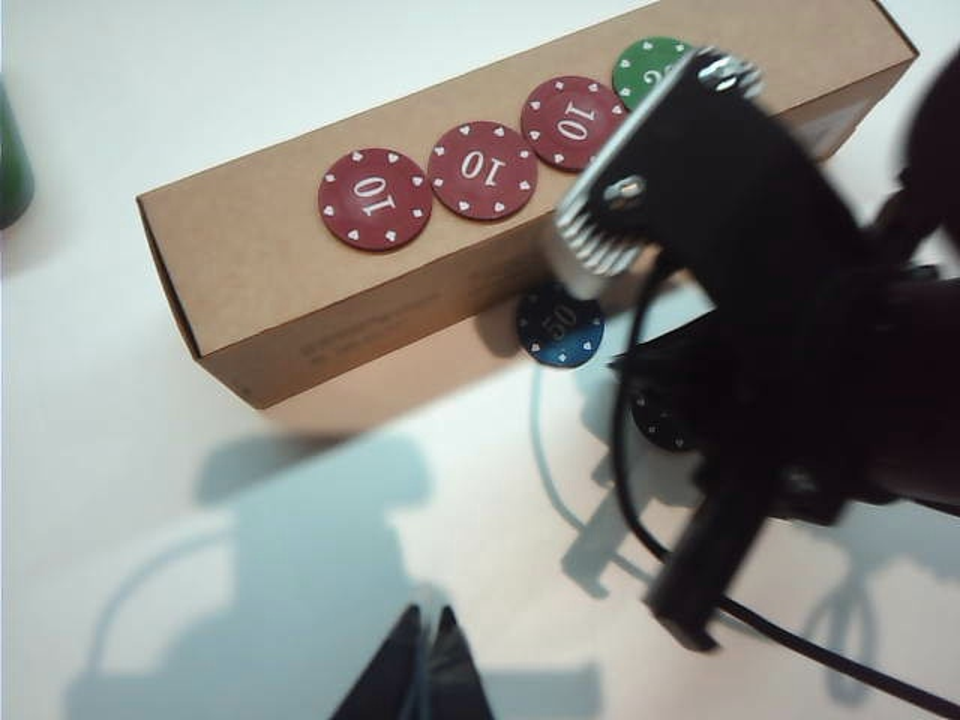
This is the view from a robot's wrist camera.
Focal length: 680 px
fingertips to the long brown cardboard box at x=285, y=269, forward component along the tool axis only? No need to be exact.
Close to 0.15 metres.

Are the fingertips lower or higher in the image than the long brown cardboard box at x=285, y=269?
In the image, the fingertips appear lower than the long brown cardboard box at x=285, y=269.

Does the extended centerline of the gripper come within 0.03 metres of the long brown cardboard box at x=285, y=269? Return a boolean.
False

